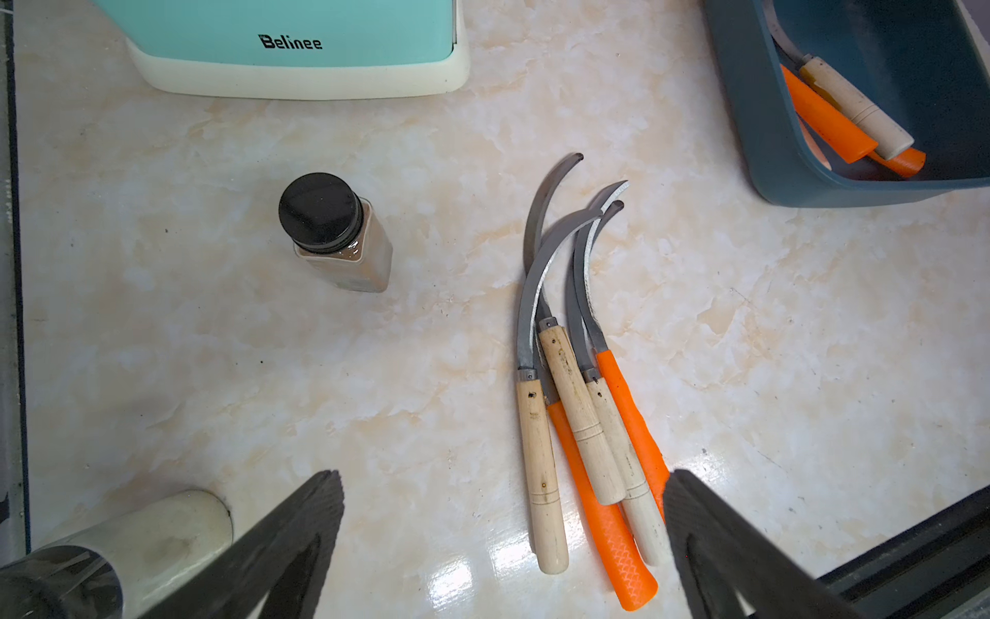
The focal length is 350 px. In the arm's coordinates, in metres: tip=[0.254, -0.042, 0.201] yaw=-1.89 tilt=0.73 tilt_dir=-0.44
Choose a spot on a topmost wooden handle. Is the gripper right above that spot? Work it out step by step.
Topmost wooden handle: at (581, 419)
Where the gripper would land: (473, 426)
Gap right in the image: about 0.080 m
Gap up in the image: about 0.006 m
Image right, in the arm's axes = (cos(yaw), sin(yaw)) = (cos(-1.89), sin(-1.89)) = (-0.314, -0.949)
Image up, in the arm's axes = (-sin(yaw), cos(yaw)) = (0.949, -0.314)
Move = gap right * image right + gap up * image up = 0.080 * (-0.314, -0.949) + 0.006 * (0.949, -0.314) = (-0.019, -0.078) m
New position = tip + move = (0.254, -0.042) + (-0.019, -0.078) = (0.235, -0.120) m
Distance to move = sqrt((-0.019)^2 + (-0.078)^2) = 0.080 m
Lined up (within 0.02 m)? 0.080 >= 0.02, so no
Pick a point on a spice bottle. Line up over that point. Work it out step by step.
Spice bottle: at (333, 230)
Where the gripper would land: (473, 426)
Gap right in the image: about -0.084 m
Gap up in the image: about 0.106 m
Image right, in the arm's axes = (cos(yaw), sin(yaw)) = (cos(-1.89), sin(-1.89)) = (-0.314, -0.949)
Image up, in the arm's axes = (-sin(yaw), cos(yaw)) = (0.949, -0.314)
Move = gap right * image right + gap up * image up = -0.084 * (-0.314, -0.949) + 0.106 * (0.949, -0.314) = (0.127, 0.046) m
New position = tip + move = (0.254, -0.042) + (0.127, 0.046) = (0.381, 0.004) m
Distance to move = sqrt(0.127^2 + 0.046^2) = 0.135 m
Already lined up (within 0.02 m)? 0.135 >= 0.02, so no
